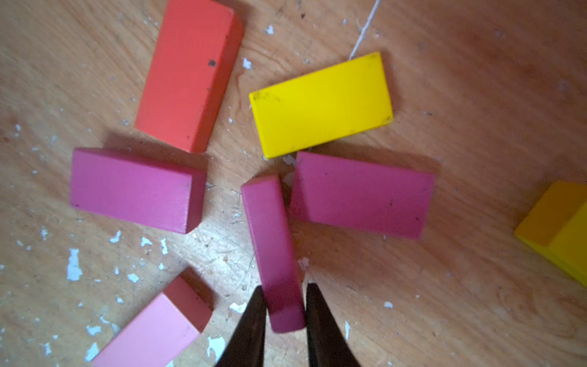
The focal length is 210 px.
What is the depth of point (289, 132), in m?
0.092
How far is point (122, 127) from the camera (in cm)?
11.3
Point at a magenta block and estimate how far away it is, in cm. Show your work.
Pixel: (274, 242)
Edge pixels: (255, 258), (294, 250)
Size in the image = sqrt((294 - 255)**2 + (258 - 250)**2) = 40 px
Physical size ~ 1.6 cm
Distance = focal length * physical size / size in the image = 210 * 1.6 / 40 = 8.4 cm
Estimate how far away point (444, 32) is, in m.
0.096
